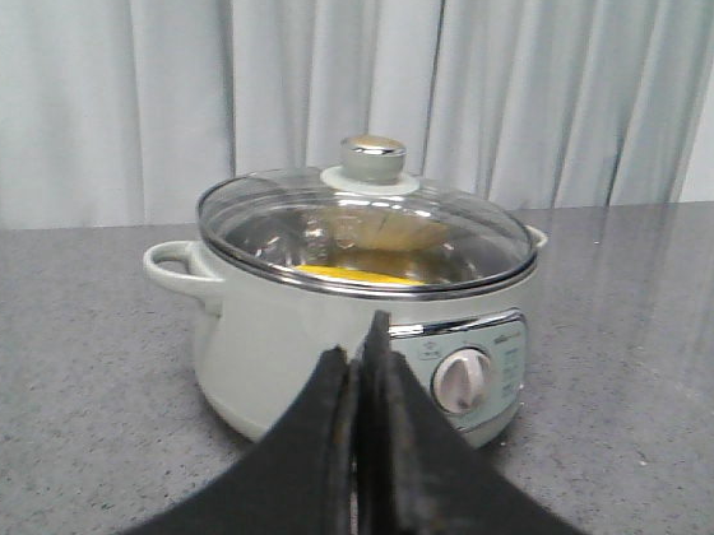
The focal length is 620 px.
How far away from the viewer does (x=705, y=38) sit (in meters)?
1.06

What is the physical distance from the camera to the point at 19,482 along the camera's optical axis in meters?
0.39

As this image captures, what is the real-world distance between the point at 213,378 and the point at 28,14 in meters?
0.53

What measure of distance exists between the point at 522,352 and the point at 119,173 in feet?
1.95

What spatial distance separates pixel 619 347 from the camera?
0.60m

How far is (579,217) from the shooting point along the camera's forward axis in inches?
40.74

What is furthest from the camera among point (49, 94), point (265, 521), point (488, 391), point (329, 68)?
point (329, 68)

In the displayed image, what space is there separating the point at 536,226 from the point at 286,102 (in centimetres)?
42.2

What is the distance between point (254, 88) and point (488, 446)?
554 mm

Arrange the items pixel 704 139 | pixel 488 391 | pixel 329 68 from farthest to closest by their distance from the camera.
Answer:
pixel 704 139 → pixel 329 68 → pixel 488 391

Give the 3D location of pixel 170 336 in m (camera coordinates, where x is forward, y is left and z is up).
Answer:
(0.561, 0.165, -0.061)

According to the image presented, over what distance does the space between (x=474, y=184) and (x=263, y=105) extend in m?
0.37

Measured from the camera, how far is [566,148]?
1041 mm

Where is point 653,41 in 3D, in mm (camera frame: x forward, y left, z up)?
(1014, -485, 371)

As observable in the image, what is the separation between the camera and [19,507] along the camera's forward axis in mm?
367

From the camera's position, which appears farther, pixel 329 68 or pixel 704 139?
pixel 704 139

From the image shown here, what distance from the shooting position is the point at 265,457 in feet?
0.26

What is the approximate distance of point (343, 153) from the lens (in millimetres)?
427

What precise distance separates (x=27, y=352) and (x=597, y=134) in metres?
0.90

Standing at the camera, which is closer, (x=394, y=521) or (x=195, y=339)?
(x=394, y=521)

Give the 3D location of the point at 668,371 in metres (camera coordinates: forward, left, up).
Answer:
(0.565, -0.281, -0.094)

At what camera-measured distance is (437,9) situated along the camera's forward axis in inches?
34.00

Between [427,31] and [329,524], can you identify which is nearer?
[329,524]
